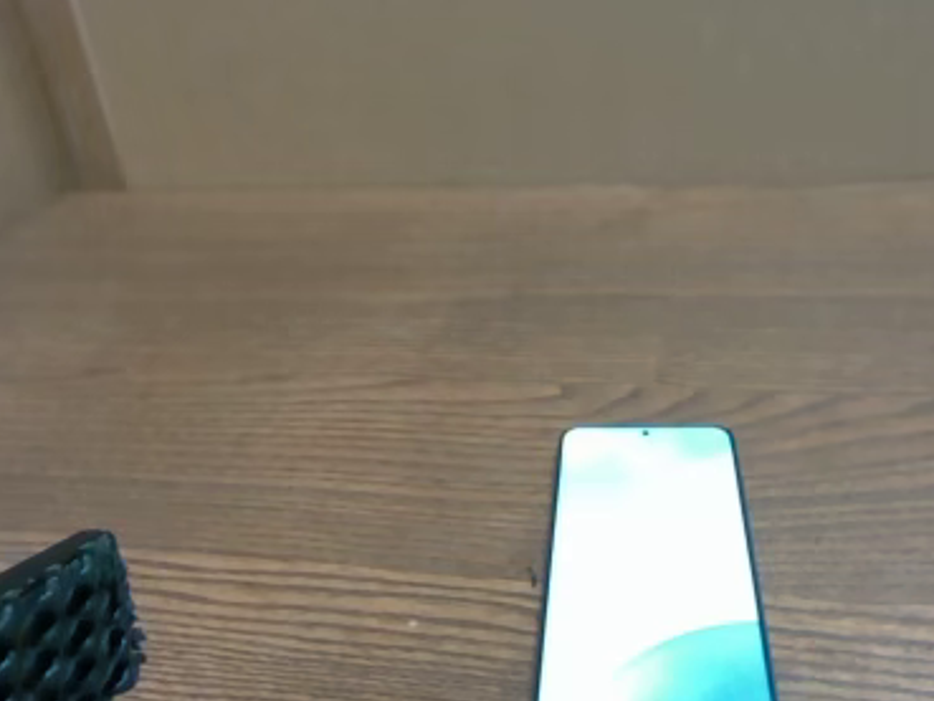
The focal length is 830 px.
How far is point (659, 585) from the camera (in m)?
0.288
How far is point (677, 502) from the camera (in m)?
0.320
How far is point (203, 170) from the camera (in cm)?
68.7
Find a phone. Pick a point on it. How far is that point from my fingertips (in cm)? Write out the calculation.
Where the fingertips would meet: pixel (526, 578), depth ≈ 9.5 cm
Phone: pixel (651, 661), depth ≈ 26.3 cm
Ahead = object depth − fingertip depth = 26.3 − 9.5 = 16.8 cm
Right of the fingertips ≈ 3.9 cm
Down from the fingertips ≈ 8.6 cm
Straight-line distance = √(ahead² + right² + down²) = √(16.8² + 3.9² + 8.6²) = 19.3 cm
